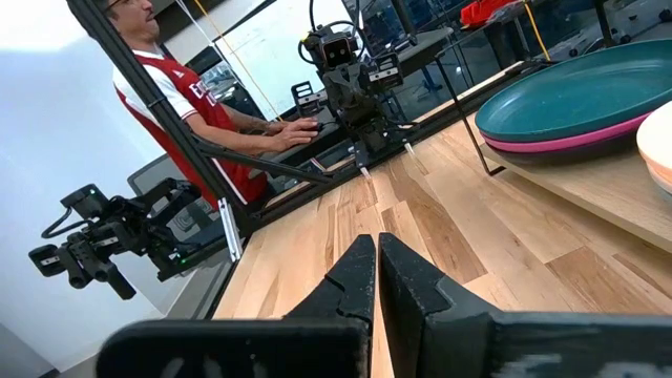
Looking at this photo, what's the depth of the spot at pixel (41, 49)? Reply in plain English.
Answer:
The spot at pixel (41, 49) sits about 2.32 metres away.
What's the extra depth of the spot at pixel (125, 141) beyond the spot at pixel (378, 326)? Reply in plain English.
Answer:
2.25 metres.
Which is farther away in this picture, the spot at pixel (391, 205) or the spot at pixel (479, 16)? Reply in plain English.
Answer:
The spot at pixel (479, 16) is further away.
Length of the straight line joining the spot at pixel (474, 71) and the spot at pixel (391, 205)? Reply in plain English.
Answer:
Close to 3.14 metres.
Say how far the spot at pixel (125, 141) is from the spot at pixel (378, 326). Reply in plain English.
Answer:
2.88 metres
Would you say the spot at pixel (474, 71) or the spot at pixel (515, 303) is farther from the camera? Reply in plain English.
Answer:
I think the spot at pixel (474, 71).
